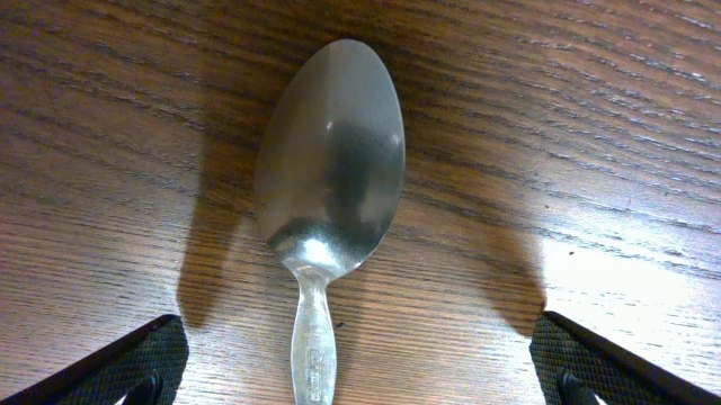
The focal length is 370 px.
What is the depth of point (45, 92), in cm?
7.3
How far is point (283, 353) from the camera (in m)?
0.104
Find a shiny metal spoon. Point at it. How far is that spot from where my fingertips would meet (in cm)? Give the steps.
Where the fingertips would meet: pixel (358, 332), depth ~ 9.5 cm
Shiny metal spoon: pixel (331, 158), depth ~ 6.5 cm
Forward = object depth - fingertip depth = 6.5 - 9.5 = -3.0 cm
Right of the fingertips ~ -0.4 cm
Down from the fingertips ~ -4.2 cm
Total distance = sqrt(forward**2 + right**2 + down**2) = sqrt((-3.0)**2 + (-0.4)**2 + (-4.2)**2) = 5.2 cm
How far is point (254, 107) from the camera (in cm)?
7.3
